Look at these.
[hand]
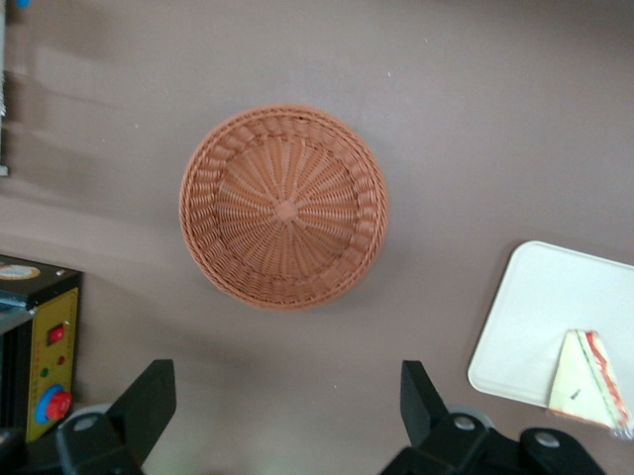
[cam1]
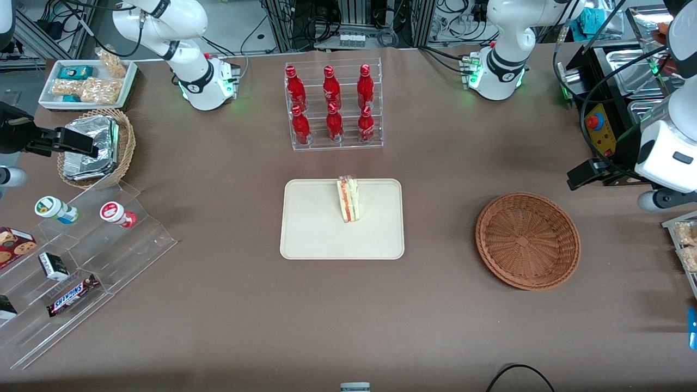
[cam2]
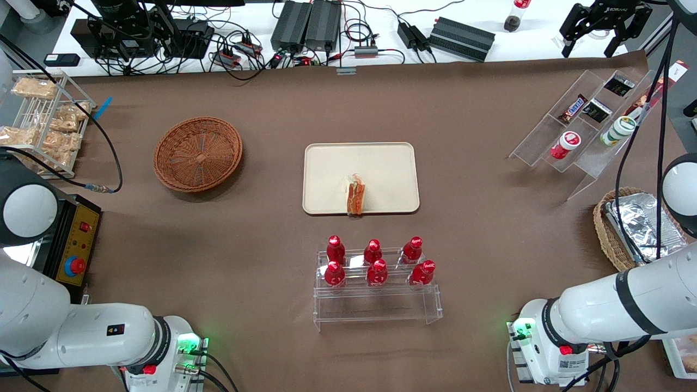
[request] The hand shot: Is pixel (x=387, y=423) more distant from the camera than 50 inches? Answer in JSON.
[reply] {"result": false}
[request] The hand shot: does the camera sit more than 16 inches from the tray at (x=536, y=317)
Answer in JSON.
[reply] {"result": true}
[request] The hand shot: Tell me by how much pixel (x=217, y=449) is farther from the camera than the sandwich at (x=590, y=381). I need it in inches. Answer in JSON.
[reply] {"result_in": 4.6}
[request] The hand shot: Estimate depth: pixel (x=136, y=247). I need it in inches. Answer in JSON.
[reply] {"result_in": 24.2}
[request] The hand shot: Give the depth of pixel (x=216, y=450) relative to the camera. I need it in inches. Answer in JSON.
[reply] {"result_in": 27.1}
